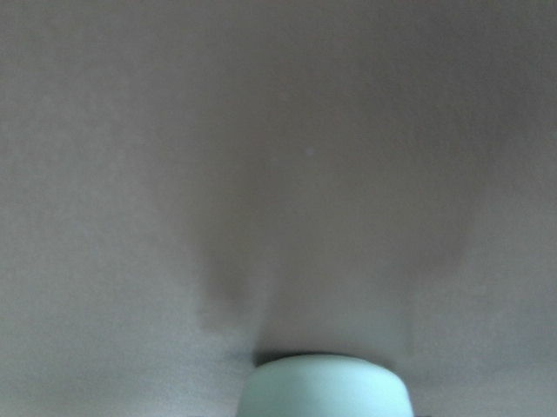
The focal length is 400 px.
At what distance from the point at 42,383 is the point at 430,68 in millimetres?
208

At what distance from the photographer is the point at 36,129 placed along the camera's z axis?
6.3 centimetres

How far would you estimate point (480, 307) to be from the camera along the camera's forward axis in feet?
0.33

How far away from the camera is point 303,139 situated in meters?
0.06

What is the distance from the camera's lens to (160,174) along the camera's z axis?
0.227 ft

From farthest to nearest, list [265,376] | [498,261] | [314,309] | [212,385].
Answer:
[212,385]
[265,376]
[314,309]
[498,261]

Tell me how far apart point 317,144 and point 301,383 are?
3.38 inches

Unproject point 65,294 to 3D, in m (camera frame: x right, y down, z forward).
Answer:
(-0.057, 0.023, 0.109)

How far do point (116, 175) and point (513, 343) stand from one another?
0.12m

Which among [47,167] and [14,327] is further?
[14,327]

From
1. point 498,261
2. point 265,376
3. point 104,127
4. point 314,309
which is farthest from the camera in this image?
point 265,376

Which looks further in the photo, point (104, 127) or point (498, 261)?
point (498, 261)

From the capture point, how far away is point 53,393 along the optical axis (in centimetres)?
19.6

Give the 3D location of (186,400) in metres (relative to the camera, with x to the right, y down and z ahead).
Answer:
(-0.043, 0.090, 0.191)

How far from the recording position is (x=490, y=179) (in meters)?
0.07

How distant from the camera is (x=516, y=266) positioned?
0.09 metres

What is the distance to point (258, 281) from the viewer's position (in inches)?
3.79

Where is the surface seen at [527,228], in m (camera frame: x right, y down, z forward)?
(0.046, 0.003, 0.075)

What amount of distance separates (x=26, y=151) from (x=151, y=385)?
138 millimetres

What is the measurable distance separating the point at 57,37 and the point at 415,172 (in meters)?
0.05

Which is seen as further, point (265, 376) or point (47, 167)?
point (265, 376)

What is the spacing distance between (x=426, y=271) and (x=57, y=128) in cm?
7.6

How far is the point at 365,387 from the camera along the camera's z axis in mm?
122
